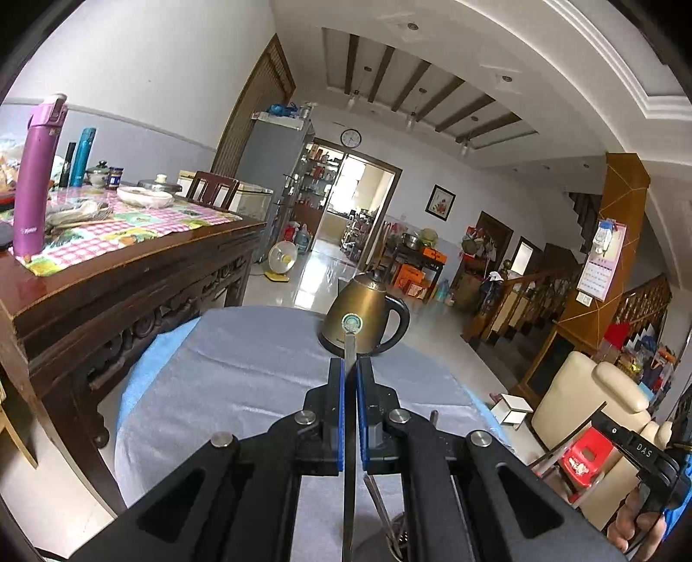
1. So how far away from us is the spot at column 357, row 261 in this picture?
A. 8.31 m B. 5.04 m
B
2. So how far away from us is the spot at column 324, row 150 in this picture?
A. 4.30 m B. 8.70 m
A
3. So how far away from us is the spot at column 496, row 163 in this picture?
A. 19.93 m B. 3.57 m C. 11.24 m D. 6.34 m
B
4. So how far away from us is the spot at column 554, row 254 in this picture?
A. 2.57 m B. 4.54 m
B
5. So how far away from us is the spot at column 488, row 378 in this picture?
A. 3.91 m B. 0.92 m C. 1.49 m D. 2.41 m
D
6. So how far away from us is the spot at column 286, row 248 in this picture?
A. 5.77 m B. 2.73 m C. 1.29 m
B
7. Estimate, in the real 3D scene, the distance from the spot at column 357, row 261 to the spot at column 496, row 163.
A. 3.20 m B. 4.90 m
A
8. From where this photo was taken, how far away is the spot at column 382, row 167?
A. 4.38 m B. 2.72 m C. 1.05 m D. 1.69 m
A
